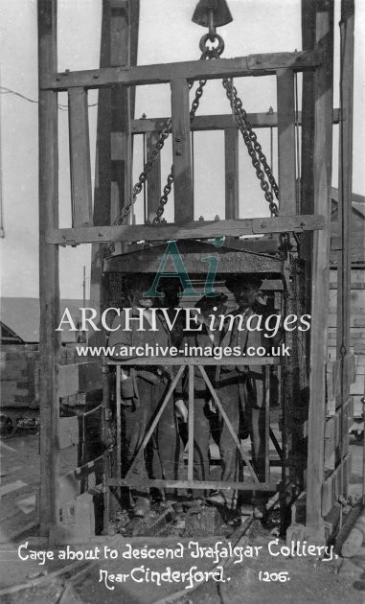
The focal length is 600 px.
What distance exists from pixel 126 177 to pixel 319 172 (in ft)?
10.5

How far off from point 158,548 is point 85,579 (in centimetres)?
66

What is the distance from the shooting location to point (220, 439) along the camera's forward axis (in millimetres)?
5691

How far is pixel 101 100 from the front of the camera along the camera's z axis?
7.68 meters

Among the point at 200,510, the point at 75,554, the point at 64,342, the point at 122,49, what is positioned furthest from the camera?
the point at 64,342

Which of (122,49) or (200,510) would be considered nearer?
(200,510)

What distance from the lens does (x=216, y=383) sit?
566cm

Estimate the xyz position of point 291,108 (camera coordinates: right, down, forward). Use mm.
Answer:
(841, -1486, 4629)

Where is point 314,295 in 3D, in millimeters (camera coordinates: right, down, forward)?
(1017, -48, 4629)

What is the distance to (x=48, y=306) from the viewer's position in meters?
4.99

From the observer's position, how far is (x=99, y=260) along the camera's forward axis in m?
7.79

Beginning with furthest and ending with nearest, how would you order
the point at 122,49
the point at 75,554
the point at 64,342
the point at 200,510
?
1. the point at 64,342
2. the point at 122,49
3. the point at 200,510
4. the point at 75,554

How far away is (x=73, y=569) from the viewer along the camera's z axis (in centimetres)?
425

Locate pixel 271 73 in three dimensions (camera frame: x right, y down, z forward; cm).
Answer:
(69, -178, 468)

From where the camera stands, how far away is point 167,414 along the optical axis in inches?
228

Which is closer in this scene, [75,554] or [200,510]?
[75,554]

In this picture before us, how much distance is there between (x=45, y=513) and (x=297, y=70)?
13.4 feet

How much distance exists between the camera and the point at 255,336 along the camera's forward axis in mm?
5512

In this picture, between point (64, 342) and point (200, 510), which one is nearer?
point (200, 510)

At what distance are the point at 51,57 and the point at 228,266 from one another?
7.85 feet

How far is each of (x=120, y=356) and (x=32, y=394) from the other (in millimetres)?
7587

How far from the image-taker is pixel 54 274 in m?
5.02

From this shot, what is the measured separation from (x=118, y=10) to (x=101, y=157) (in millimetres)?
1670
